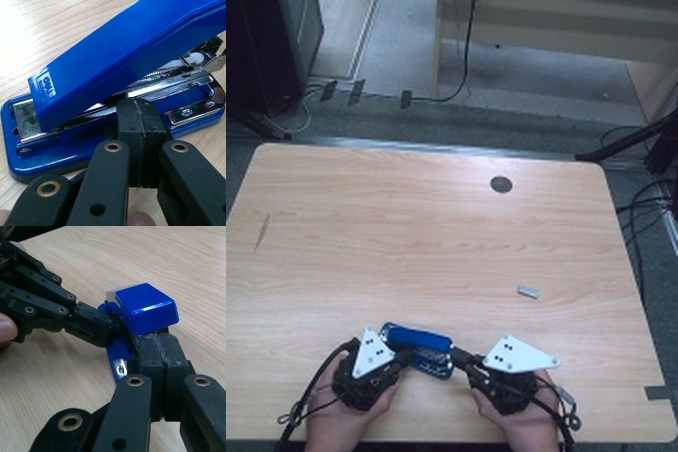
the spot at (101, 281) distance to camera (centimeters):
27.9
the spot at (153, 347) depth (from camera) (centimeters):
8.9
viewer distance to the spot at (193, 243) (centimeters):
31.2
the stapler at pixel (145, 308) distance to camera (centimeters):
12.9
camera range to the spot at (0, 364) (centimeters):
20.7
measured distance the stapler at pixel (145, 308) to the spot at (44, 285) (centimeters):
8.2
